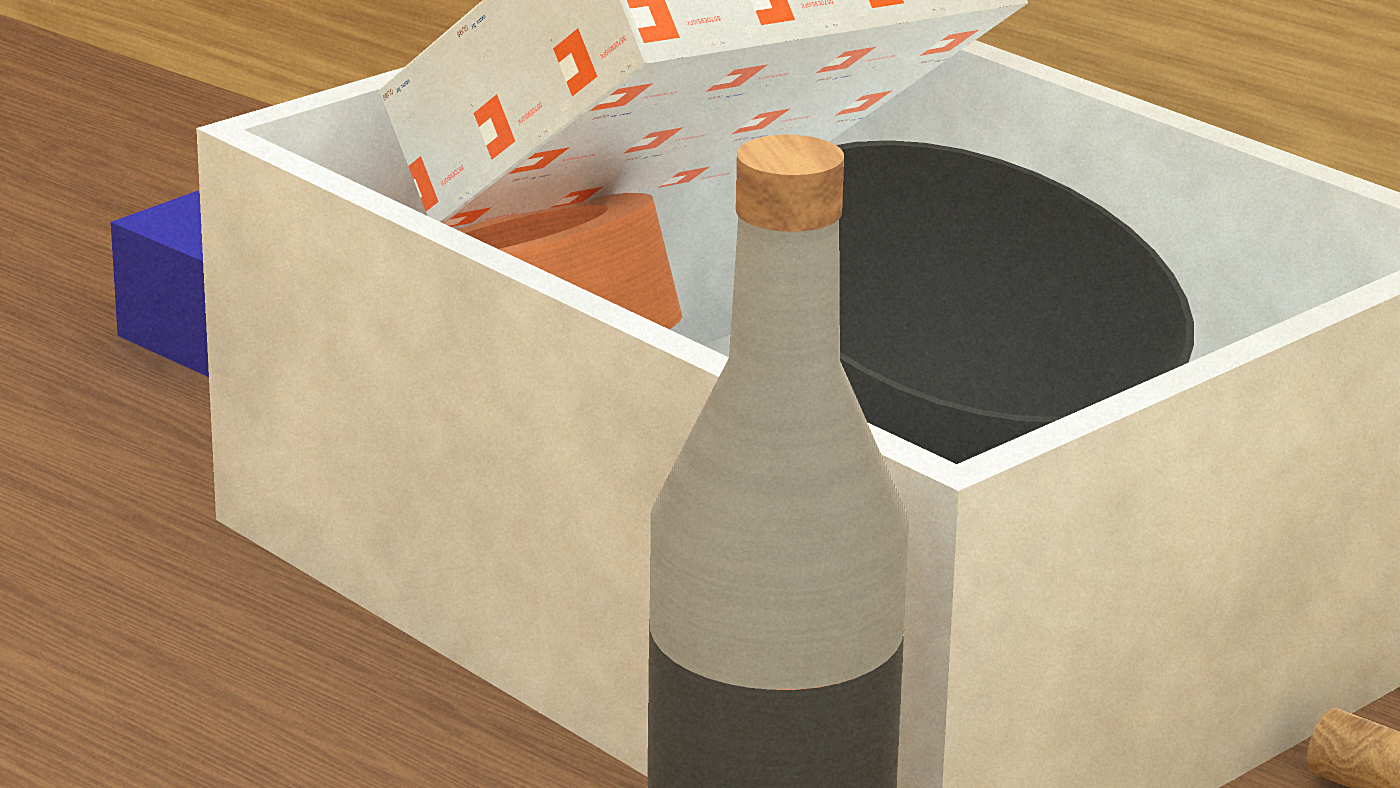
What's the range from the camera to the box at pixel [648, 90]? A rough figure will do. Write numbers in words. One hundred twenty-seven centimetres
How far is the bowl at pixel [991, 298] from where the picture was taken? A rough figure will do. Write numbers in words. One hundred twenty-eight centimetres
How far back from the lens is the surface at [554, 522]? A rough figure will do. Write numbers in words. One hundred twenty-four centimetres
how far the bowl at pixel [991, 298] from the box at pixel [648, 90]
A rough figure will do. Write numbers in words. Fifteen centimetres
